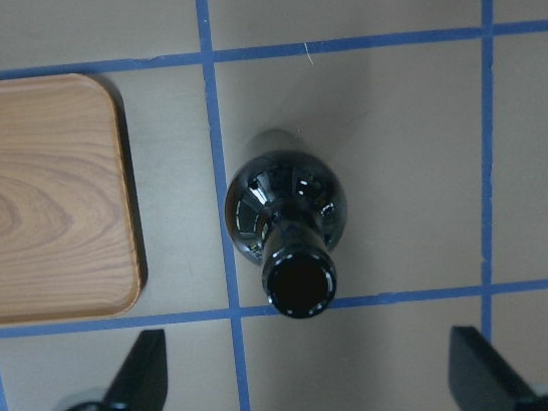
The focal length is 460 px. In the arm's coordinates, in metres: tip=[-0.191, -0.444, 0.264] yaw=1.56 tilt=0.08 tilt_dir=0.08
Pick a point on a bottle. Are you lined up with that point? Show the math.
Bottle: pixel (284, 198)
Spot straight below the gripper: (300, 315)
Gap right in the image: about -0.003 m
Gap up in the image: about 0.027 m
Image right, in the arm's axes = (cos(yaw), sin(yaw)) = (cos(1.56), sin(1.56)) = (0.011, 1.000)
Image up, in the arm's axes = (-sin(yaw), cos(yaw)) = (-1.000, 0.011)
Move = gap right * image right + gap up * image up = -0.003 * (0.011, 1.000) + 0.027 * (-1.000, 0.011) = (-0.027, -0.003) m
Target = tip + move = (-0.191, -0.444) + (-0.027, -0.003) = (-0.218, -0.447) m
Length of the move = sqrt((-0.027)^2 + (-0.003)^2) = 0.027 m
Lined up (within 0.02 m)? 0.027 >= 0.02, so no
